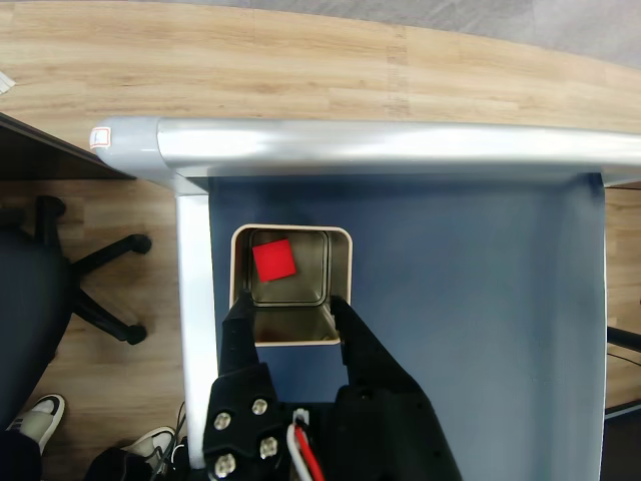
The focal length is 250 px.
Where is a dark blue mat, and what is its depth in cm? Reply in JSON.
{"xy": [461, 302], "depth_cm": 27.1}
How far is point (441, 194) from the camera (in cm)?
26.4
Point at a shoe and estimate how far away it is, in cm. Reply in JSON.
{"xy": [35, 416], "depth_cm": 71.0}
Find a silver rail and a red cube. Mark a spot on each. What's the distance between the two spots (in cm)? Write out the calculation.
Silver rail: at (196, 302), depth ~ 22.4 cm
Red cube: at (272, 260), depth ~ 21.9 cm
Offset in the image plane ~ 8.0 cm
Depth offset = 22.4 - 21.9 = 0.5 cm
Straight-line distance = sqrt(offset in the image plane**2 + depth offset**2) = sqrt(8.0**2 + 0.5**2) = 8.0 cm
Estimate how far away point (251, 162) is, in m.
0.140
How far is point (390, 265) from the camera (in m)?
0.259
